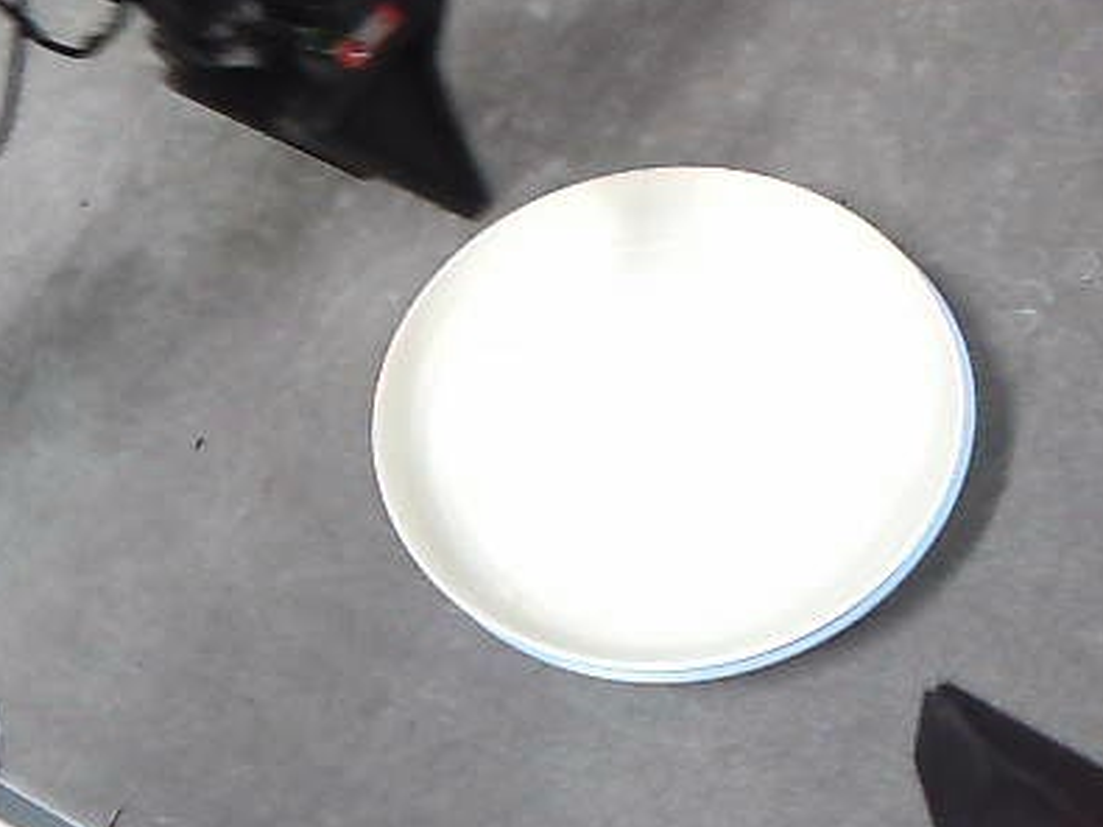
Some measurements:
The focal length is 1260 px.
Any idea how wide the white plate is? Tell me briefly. It's about 21.3 centimetres across.
